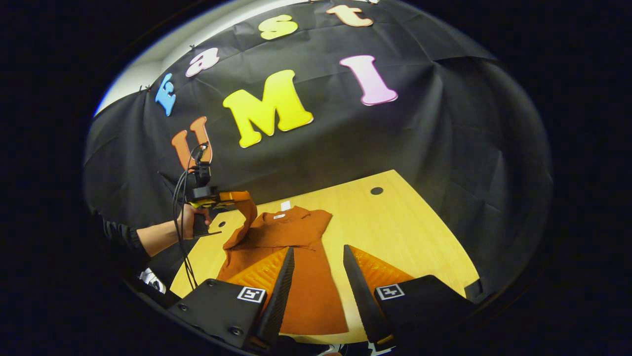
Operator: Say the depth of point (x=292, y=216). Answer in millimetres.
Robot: The depth is 649 millimetres.
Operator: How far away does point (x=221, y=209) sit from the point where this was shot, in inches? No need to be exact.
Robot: Somewhere near 36 inches.
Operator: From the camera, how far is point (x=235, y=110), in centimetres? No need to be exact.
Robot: Estimated at 59 centimetres.
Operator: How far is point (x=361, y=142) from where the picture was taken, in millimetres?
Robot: Estimated at 663 millimetres.
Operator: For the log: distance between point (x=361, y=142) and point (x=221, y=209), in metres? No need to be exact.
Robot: About 0.95 metres, straight-line.
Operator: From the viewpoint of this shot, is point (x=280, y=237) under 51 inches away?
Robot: Yes.
